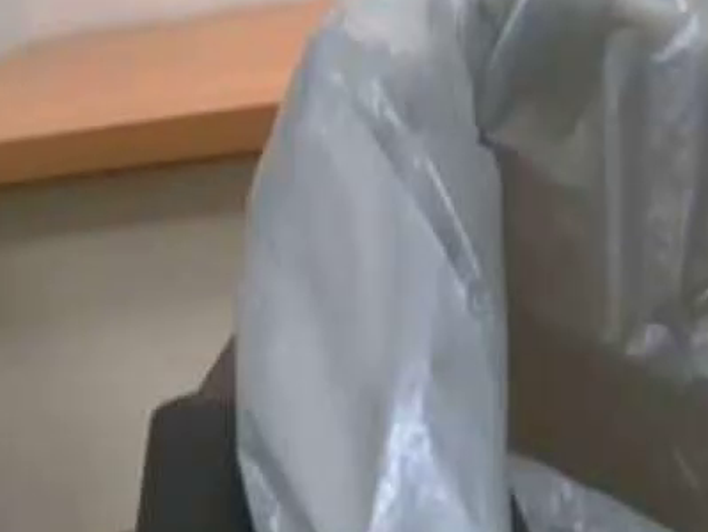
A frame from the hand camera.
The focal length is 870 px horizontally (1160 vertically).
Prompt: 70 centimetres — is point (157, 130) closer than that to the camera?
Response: Yes.

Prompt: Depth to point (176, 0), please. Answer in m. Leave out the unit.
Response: 0.630

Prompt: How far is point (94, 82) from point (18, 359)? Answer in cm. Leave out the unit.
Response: 11.0

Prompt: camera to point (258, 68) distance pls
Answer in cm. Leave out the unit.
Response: 36.9

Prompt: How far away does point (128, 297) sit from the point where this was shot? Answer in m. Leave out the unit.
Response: 0.331

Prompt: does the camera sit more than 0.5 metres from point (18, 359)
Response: No.

